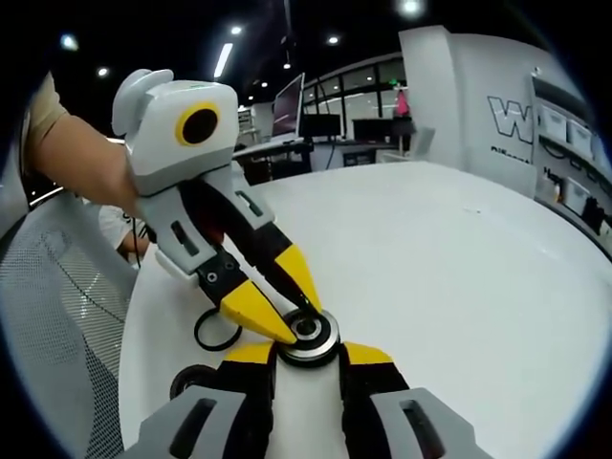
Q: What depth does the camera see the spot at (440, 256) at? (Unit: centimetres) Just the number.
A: 20.2
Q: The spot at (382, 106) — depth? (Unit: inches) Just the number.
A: 96.0
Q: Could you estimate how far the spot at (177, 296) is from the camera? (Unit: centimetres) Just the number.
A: 17.7
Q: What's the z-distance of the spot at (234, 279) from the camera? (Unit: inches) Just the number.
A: 4.1
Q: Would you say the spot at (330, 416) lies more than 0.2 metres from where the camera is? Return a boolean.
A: false
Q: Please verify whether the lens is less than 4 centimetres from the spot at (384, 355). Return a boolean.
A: false
